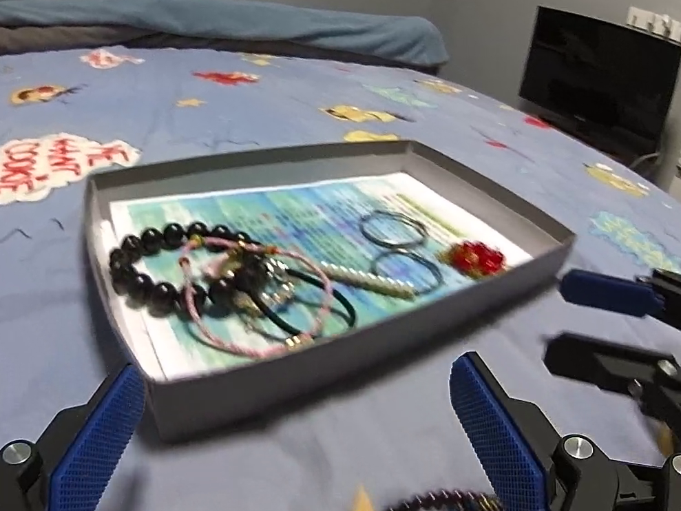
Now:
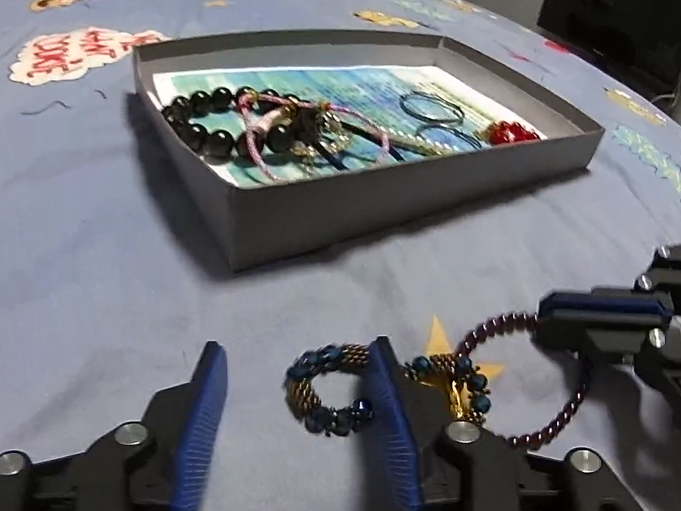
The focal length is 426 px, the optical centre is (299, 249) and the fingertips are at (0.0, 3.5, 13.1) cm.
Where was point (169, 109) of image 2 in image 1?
[117, 253]
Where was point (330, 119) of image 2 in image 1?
[274, 267]
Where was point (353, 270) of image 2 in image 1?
[284, 441]
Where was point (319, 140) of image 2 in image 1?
[260, 292]
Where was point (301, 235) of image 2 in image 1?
[231, 409]
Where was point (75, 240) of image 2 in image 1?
[22, 401]
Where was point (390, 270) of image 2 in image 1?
[320, 441]
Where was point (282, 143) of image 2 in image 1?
[224, 295]
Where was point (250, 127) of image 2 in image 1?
[191, 281]
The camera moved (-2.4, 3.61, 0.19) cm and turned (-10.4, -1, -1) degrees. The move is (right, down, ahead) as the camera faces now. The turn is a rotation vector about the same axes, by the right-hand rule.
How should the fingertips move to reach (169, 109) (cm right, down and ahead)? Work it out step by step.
Match in image 1: (117, 253)
Lens distortion: too large to triangulate
Depth by eye ≈ 21.2 cm
Right of the camera ≈ -7.0 cm
Down from the camera ≈ -7.5 cm
Offset = (right, down, depth) - fingertips = (-7.0, -7.5, 21.2) - (0.0, 3.5, 13.1) = (-7.0, -11.0, 8.1) cm
Is that point where the fingertips would close? no
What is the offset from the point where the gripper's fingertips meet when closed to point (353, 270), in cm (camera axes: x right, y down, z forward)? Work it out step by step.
Match in image 1: (284, 441)
Lens distortion: too large to triangulate
Depth by eye ≈ 15.6 cm
Right of the camera = (x - centre x) · depth / focal length = (353 - 299) · 15.6 / 426 = 2.0 cm
Down from the camera = (y - centre y) · depth / focal length = (270 - 249) · 15.6 / 426 = 0.8 cm
Offset = (right, down, depth) - fingertips = (2.0, 0.8, 15.6) - (0.0, 3.5, 13.1) = (2.0, -2.7, 2.5) cm
Is that point where the fingertips would close? no
